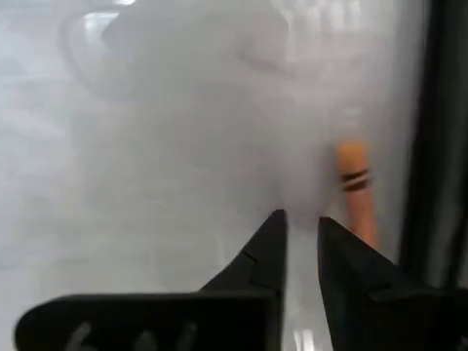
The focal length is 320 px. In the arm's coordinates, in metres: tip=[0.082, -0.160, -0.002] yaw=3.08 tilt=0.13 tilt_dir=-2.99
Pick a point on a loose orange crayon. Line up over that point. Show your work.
Loose orange crayon: pixel (356, 190)
Going straight down, the gripper lands at: (299, 223)
Offset right in the picture ≈ 0.018 m
Offset up in the picture ≈ 0.013 m
Picture right, in the arm's axes = (cos(yaw), sin(yaw)) = (cos(3.08), sin(3.08)) = (-0.998, 0.062)
Picture up, in the arm's axes = (-sin(yaw), cos(yaw)) = (-0.062, -0.998)
Move = offset right × picture right + offset up × picture up = 0.018 × (-0.998, 0.062) + 0.013 × (-0.062, -0.998) = (-0.019, -0.012) m
Goal = tip + move = (0.082, -0.160) + (-0.019, -0.012) = (0.063, -0.172) m
Distance to move = √((-0.019)² + (-0.012)²) = 0.022 m
Lined up already (within 0.02 m)? 0.022 ≥ 0.02, so no
